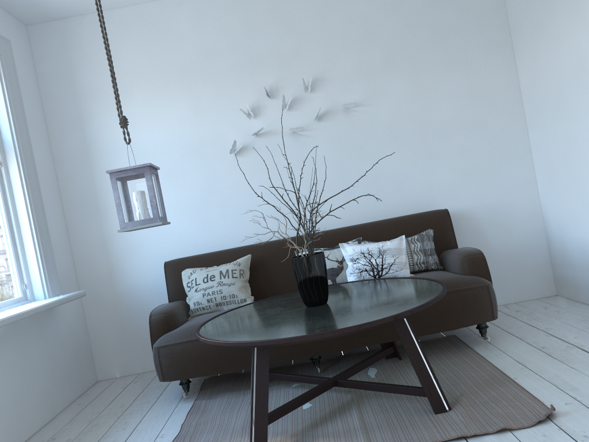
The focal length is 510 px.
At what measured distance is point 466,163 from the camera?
3.95m

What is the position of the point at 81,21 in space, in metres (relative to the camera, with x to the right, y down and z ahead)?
(-1.64, -1.61, 3.93)

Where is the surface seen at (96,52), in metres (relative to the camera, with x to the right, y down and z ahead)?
(-1.53, -1.38, 3.94)

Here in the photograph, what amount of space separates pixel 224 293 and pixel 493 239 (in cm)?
211

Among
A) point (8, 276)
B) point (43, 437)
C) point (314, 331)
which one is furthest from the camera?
point (8, 276)

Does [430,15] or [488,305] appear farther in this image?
[430,15]

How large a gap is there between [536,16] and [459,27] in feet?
1.91

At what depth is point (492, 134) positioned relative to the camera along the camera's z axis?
394 centimetres

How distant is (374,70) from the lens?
3.93 metres

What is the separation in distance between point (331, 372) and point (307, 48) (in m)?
2.41

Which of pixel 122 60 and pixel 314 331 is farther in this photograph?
pixel 122 60

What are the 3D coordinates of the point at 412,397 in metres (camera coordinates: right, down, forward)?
(0.58, 0.82, 2.50)

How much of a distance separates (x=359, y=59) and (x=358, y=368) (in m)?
2.36

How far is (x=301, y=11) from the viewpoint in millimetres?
3923

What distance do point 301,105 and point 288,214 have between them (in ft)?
2.77

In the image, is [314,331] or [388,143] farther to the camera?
[388,143]

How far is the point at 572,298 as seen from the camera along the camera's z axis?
3.76m

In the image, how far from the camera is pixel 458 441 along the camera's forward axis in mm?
1990

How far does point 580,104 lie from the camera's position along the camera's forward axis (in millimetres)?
3202

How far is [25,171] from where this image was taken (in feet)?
11.1

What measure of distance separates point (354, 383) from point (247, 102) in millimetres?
2326

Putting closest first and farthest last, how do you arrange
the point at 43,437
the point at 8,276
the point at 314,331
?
the point at 314,331 → the point at 43,437 → the point at 8,276

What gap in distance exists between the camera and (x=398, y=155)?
13.0ft
